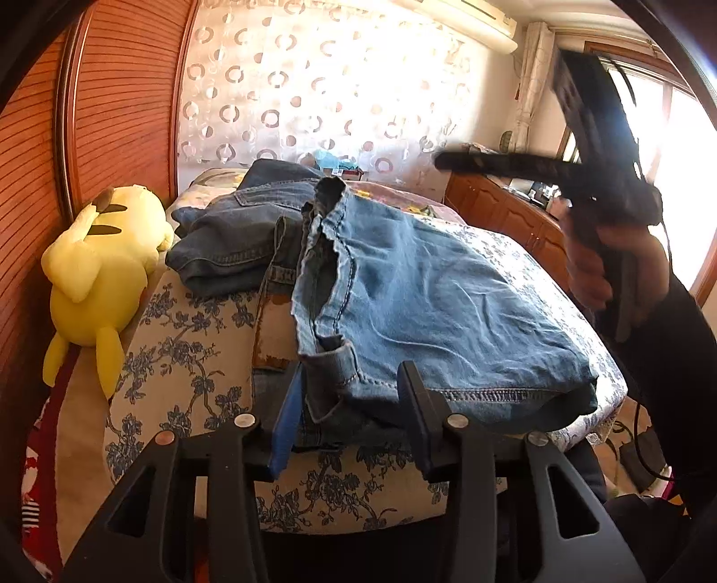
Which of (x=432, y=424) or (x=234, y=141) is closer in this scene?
(x=432, y=424)

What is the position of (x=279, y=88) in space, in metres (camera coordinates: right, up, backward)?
(-0.499, 1.489, -1.465)

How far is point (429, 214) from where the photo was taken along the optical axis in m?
1.394

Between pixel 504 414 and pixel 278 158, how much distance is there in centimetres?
212.6

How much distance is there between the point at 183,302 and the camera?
0.739 feet

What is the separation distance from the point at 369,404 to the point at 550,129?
8.060 feet

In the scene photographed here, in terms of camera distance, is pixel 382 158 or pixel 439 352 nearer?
pixel 439 352

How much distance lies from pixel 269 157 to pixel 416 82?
4.166ft

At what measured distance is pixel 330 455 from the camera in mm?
158

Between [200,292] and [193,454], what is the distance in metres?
0.196

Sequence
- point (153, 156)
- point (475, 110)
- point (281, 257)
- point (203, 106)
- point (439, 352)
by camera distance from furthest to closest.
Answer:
point (475, 110)
point (203, 106)
point (153, 156)
point (281, 257)
point (439, 352)

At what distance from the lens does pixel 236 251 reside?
9.34 inches

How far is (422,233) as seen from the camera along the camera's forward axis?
0.312m

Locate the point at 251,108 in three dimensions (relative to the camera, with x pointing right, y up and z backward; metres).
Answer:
(-0.704, 1.365, -1.517)

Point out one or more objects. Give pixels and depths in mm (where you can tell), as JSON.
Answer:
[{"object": "light blue pants", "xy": [430, 291], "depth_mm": 243}, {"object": "bed", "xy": [188, 358], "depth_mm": 185}, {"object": "yellow plush toy", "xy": [98, 269]}]

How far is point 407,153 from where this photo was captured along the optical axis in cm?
196.0

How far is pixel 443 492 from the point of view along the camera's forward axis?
14.9 centimetres

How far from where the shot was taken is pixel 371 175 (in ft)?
6.710
